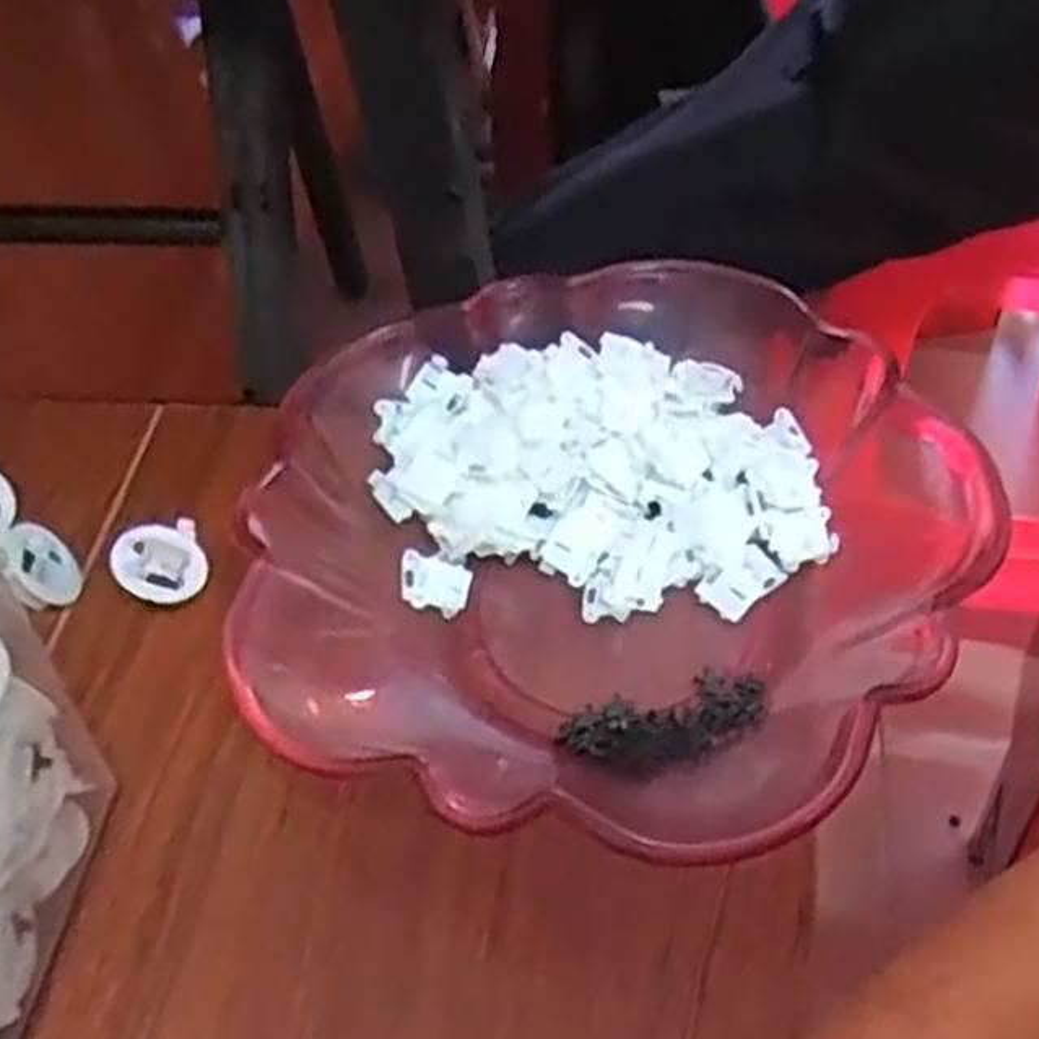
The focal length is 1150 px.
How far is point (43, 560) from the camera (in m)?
0.435
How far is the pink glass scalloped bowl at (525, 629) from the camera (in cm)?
41.3
